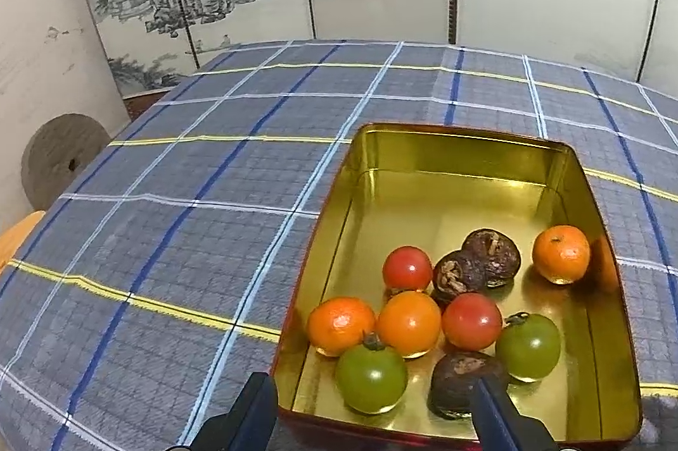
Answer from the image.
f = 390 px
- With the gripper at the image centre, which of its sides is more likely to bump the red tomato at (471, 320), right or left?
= right
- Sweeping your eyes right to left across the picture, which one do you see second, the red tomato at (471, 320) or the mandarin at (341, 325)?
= the mandarin
